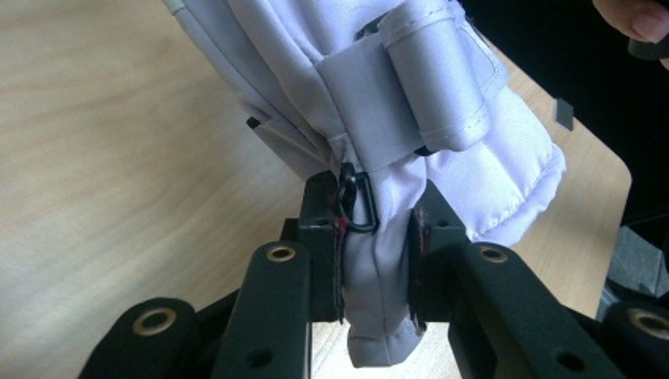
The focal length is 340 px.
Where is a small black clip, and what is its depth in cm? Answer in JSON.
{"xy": [354, 180], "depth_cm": 8.4}
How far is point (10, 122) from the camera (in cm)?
17.4
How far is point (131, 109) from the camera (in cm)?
20.1
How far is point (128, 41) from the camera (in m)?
0.223
